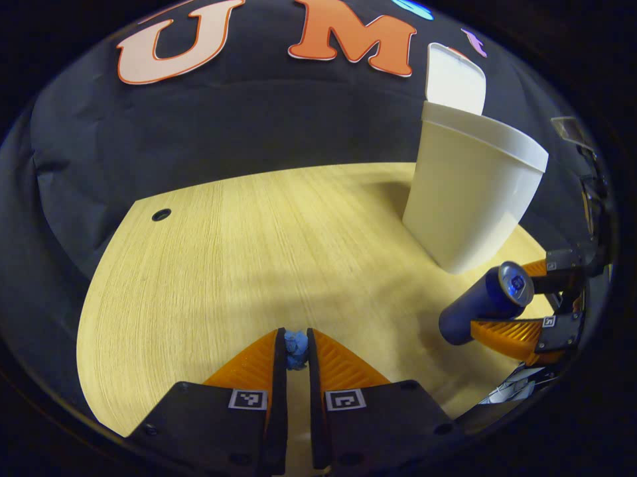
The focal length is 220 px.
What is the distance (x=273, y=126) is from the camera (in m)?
0.535

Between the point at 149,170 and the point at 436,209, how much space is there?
78.2cm

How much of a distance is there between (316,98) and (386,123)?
0.262 metres

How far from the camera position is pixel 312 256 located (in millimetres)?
448

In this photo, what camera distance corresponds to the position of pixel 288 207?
549 mm

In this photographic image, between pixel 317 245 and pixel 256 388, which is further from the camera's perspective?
pixel 317 245

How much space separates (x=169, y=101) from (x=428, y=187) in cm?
68.3

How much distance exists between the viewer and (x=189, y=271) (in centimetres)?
38.7

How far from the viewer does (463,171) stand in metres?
0.316

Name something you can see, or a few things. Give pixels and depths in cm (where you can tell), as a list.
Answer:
- wooden table [241,265]: 41.5 cm
- white garbage bin [466,191]
- can [470,311]

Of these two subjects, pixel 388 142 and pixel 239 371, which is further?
pixel 388 142

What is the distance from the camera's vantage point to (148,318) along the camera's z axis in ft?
0.962

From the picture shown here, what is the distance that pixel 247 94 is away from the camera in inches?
16.28

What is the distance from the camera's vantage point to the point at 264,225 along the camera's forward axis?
498 mm

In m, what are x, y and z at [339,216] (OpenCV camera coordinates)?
(0.054, -0.062, 0.535)

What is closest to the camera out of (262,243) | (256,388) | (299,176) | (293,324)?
(256,388)

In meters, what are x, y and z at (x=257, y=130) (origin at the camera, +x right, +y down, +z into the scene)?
(-0.167, -0.355, 0.520)

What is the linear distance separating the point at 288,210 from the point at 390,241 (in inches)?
10.65
